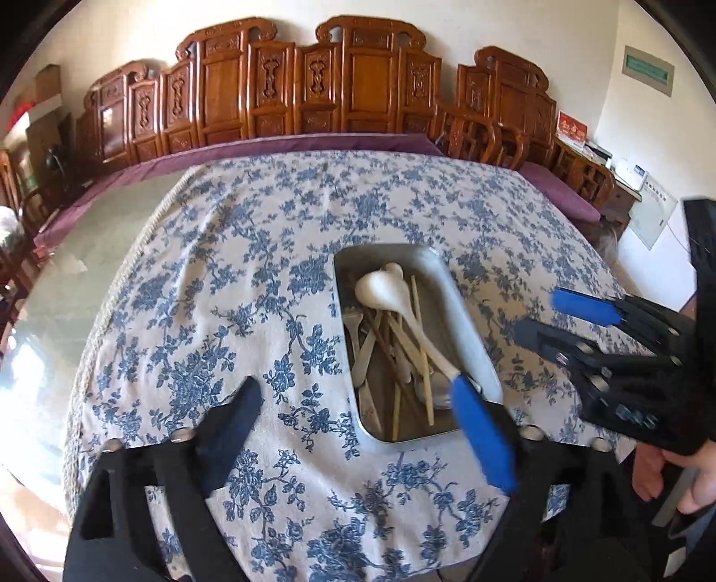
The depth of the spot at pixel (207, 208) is 439 mm.
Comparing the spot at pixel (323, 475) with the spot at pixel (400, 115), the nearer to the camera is the spot at pixel (323, 475).
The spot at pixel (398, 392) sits 246 mm from the camera.
